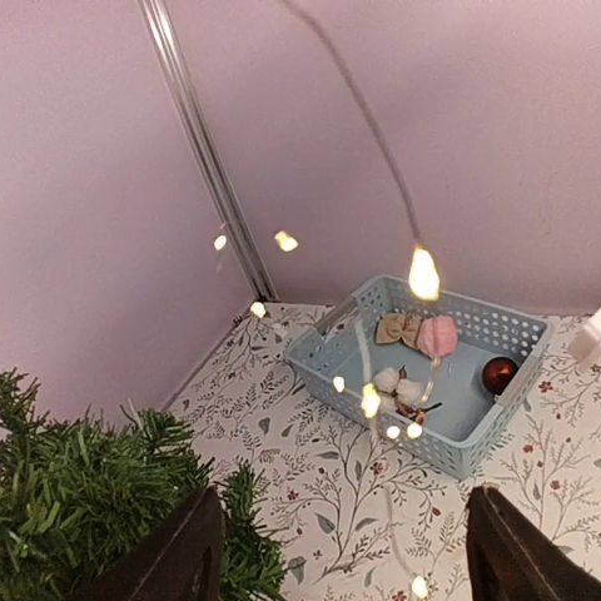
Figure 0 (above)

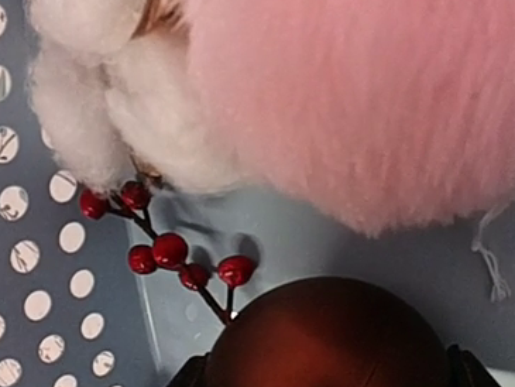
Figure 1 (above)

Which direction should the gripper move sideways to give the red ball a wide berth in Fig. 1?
right
